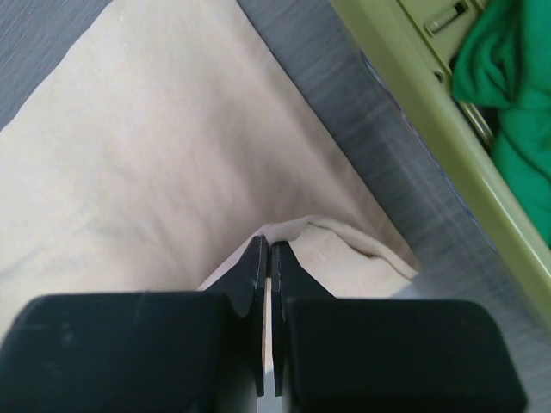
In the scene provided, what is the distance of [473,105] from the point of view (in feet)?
0.628

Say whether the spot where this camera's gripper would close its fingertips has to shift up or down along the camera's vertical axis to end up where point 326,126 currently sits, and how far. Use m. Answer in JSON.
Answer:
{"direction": "up", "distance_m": 0.076}

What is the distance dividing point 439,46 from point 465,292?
0.559 feet

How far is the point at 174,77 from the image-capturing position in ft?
0.864

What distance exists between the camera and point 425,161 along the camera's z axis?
0.236 m

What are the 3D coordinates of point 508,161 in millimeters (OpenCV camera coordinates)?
(127, -25, 183)

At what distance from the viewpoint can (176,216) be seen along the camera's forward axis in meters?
0.283

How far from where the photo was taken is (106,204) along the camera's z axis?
0.968ft

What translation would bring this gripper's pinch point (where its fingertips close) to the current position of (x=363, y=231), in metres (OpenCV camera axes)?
(0.068, 0.001, 0.103)

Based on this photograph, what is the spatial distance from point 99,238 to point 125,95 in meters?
0.128

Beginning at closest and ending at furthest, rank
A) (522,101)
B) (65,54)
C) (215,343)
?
(215,343) → (522,101) → (65,54)

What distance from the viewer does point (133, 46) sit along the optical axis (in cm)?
26.6

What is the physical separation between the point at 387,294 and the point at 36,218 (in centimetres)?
32.0

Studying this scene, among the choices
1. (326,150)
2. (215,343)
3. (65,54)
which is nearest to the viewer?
(215,343)

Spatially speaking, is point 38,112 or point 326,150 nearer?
point 326,150

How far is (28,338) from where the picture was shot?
0.032m

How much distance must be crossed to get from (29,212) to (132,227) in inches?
4.28

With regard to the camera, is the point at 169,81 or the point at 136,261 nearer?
the point at 169,81

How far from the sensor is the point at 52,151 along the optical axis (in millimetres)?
298

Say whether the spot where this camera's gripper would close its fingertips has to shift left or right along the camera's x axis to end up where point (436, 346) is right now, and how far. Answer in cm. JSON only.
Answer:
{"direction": "right", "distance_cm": 1.8}

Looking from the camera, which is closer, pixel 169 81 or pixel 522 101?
pixel 522 101

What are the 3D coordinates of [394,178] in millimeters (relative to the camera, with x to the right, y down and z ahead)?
(85, -20, 242)

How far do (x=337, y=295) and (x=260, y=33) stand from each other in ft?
0.672

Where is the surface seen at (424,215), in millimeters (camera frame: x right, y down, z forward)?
(107, 7, 242)

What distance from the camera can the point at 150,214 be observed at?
28.8 cm

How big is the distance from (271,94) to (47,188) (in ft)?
0.732

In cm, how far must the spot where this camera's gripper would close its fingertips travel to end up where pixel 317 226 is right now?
10.6
